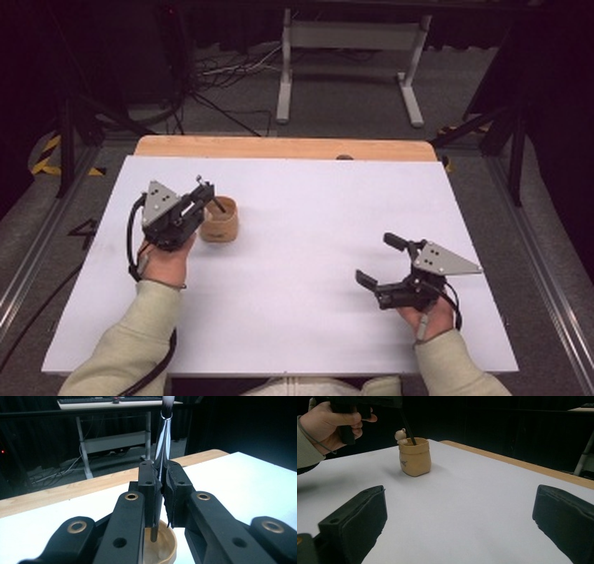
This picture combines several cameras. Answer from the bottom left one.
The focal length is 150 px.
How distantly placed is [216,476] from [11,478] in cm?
140.5

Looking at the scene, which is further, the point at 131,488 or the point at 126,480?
the point at 126,480

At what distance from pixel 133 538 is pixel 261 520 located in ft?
0.173

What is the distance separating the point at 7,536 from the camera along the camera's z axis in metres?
0.255

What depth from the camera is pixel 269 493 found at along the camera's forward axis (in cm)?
36.8

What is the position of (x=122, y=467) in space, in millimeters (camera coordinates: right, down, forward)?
(-314, -152, 1880)

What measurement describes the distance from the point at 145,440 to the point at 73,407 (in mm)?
967

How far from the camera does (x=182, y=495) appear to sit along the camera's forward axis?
0.276ft

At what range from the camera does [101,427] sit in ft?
5.836

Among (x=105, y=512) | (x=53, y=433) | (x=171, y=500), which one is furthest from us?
(x=53, y=433)

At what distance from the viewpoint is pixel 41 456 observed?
1.601 m

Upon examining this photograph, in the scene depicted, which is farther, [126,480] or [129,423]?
[129,423]

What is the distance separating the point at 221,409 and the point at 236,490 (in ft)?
3.480

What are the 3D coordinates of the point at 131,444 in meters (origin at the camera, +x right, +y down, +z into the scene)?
(-0.200, -0.428, 1.869)

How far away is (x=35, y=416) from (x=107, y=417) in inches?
38.35

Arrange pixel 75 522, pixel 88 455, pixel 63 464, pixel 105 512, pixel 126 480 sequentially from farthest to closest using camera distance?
pixel 88 455 → pixel 63 464 → pixel 126 480 → pixel 105 512 → pixel 75 522

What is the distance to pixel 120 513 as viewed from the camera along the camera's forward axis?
6.5 cm

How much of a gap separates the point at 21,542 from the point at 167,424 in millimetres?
297

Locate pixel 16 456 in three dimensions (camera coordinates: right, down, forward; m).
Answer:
(-0.962, -0.174, 1.103)

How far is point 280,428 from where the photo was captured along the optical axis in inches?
32.60

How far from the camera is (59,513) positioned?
302 mm

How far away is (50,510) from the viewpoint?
0.309 metres
